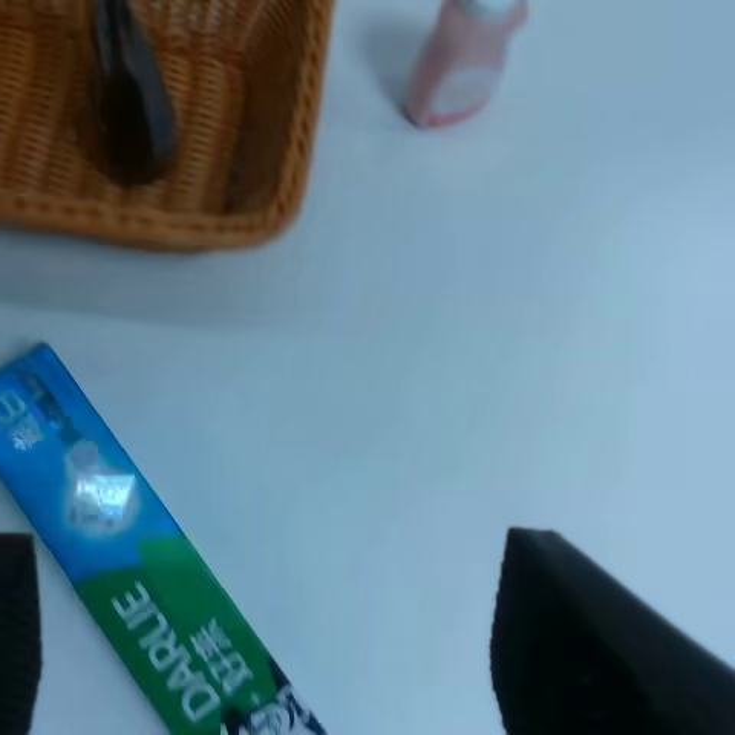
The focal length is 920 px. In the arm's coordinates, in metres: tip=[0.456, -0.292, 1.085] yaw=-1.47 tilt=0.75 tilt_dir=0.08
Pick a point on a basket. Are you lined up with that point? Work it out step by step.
Basket: pixel (261, 215)
Where the gripper would land if it went straight down: (238, 691)
Gap right in the picture ≈ 0.011 m
Gap up in the picture ≈ 0.210 m
Picture right, in the arm's axes = (cos(yaw), sin(yaw)) = (cos(-1.47), sin(-1.47)) = (0.101, -0.995)
Picture up, in the arm's axes = (-sin(yaw), cos(yaw)) = (0.995, 0.101)
Move = gap right * picture right + gap up * picture up = 0.011 * (0.101, -0.995) + 0.210 * (0.995, 0.101) = (0.210, 0.010) m
Target = tip + move = (0.456, -0.292) + (0.210, 0.010) = (0.666, -0.282) m
Length of the move = sqrt(0.210^2 + 0.010^2) = 0.210 m
Lined up (within 0.02 m)? 0.210 >= 0.02, so no
